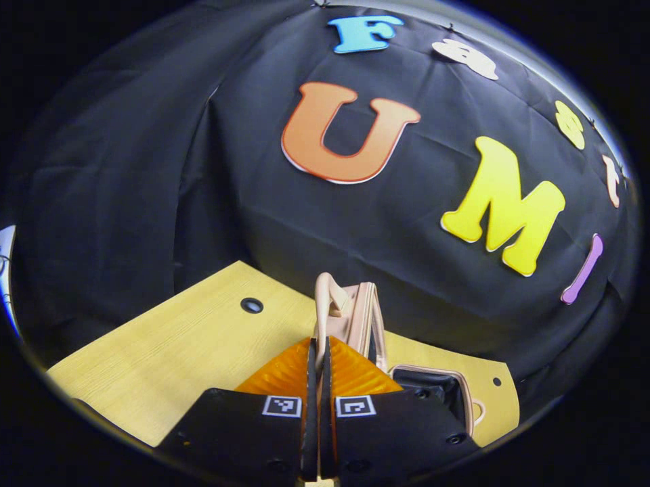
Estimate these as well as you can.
Judging by eye, pixel (445, 315) is forty-six centimetres from the camera.
Of pixel (198, 278) and pixel (452, 254), the more remote from the camera is pixel (198, 278).
In this photo, of pixel (460, 283) and pixel (238, 234), the one closer to the camera is pixel (460, 283).
Seen from the camera, pixel (445, 285) lies at a depth of forty-four centimetres.
In camera coordinates, pixel (472, 355) has a depth of forty-eight centimetres.
The real-world distance between pixel (445, 285) and pixel (238, 234) is approximately fifty-five centimetres.
